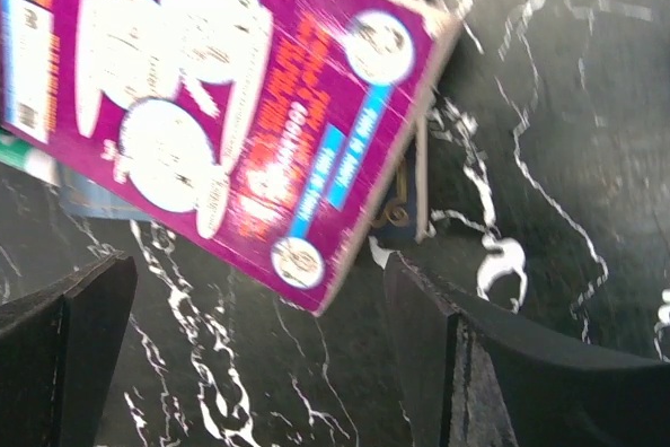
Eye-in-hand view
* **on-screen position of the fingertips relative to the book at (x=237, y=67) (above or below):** below
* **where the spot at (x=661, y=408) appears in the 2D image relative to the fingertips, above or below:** below
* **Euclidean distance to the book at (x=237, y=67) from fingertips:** 0.080 m
